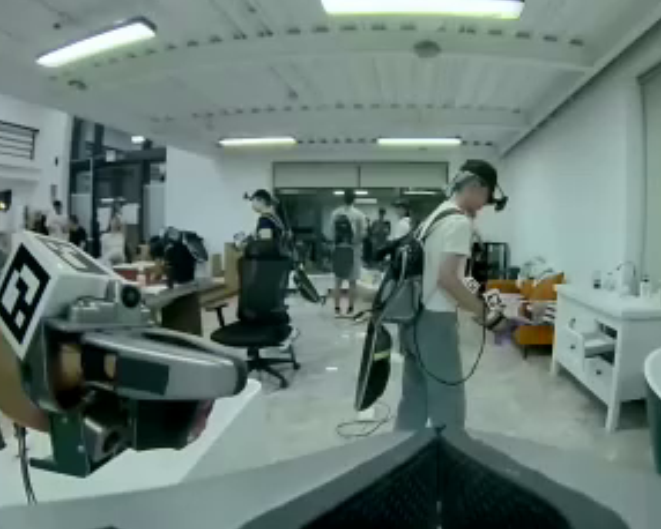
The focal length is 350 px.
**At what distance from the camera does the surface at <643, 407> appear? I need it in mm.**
1610 millimeters.

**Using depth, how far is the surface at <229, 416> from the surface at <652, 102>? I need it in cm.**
312.5 centimeters.

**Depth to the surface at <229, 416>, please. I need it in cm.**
120.4 centimeters.

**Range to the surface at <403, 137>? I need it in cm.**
433.1 centimeters.

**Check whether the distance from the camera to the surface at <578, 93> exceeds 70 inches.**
Yes.

